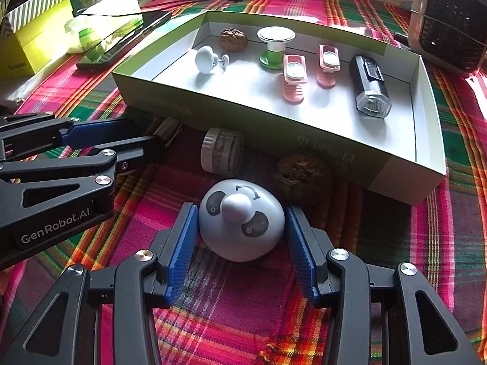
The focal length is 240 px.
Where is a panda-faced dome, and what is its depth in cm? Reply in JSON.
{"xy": [241, 223], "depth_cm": 10.6}
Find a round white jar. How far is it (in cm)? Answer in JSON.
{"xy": [221, 151], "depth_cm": 12.7}
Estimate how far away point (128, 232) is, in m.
0.125
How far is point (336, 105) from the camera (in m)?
0.177
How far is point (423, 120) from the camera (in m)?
0.140
